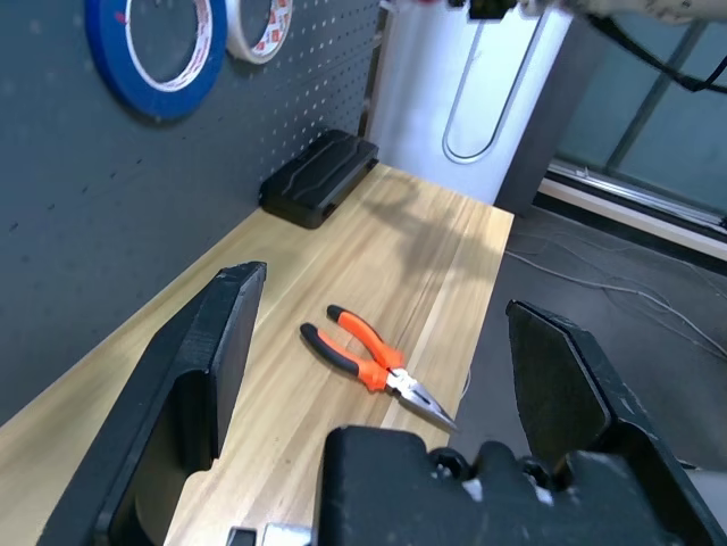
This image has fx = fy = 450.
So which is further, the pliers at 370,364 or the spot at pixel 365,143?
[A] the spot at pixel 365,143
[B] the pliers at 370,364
[A] the spot at pixel 365,143
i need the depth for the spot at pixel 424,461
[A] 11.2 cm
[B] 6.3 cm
[B] 6.3 cm
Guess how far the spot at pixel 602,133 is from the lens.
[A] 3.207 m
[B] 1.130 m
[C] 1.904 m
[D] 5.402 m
[C] 1.904 m
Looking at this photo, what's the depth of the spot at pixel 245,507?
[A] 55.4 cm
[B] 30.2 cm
[B] 30.2 cm
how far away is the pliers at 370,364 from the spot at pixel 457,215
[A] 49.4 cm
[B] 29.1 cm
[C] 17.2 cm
[B] 29.1 cm
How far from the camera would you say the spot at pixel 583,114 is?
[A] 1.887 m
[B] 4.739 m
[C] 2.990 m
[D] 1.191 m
[A] 1.887 m
